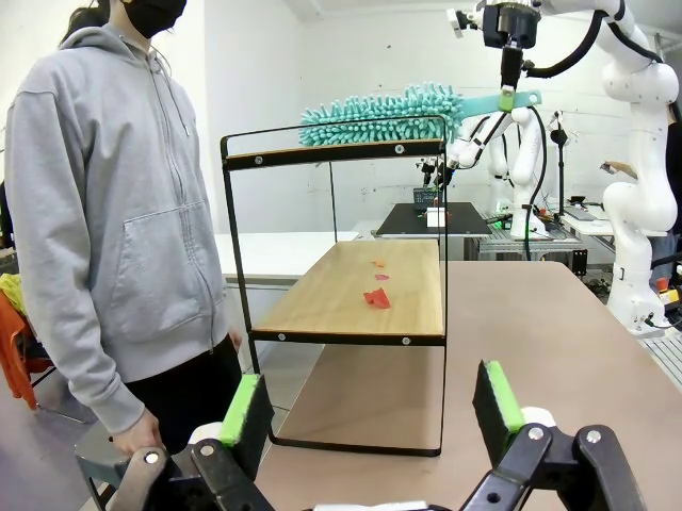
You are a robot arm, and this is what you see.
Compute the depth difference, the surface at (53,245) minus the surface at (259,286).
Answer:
-88 centimetres
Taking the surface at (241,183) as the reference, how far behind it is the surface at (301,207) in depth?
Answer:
110 centimetres
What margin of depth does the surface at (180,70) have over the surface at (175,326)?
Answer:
116 centimetres
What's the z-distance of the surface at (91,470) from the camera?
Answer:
86 centimetres
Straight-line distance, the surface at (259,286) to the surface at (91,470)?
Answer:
84 centimetres
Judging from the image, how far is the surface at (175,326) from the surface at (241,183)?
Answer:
177 centimetres
